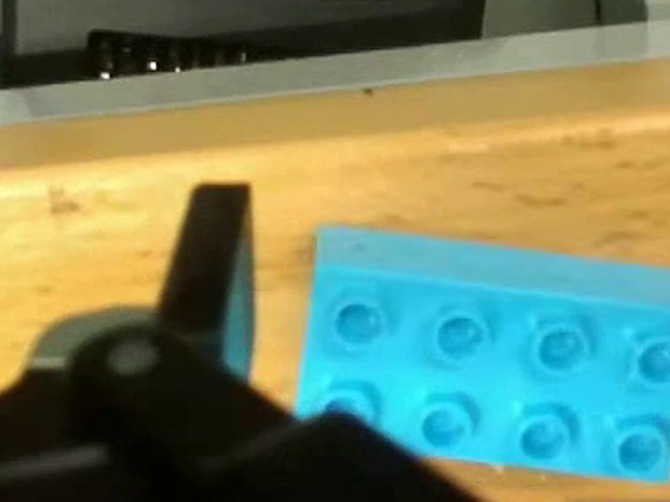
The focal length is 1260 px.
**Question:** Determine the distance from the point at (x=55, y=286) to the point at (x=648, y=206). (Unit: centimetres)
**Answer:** 10.4

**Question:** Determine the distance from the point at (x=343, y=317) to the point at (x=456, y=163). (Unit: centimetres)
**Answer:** 3.3

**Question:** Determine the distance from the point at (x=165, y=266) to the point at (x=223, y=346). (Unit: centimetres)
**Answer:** 9.3

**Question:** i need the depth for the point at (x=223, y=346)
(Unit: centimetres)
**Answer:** 12.8

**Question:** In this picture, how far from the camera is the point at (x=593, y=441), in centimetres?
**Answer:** 21.3

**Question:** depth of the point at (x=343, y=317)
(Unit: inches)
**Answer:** 8.2

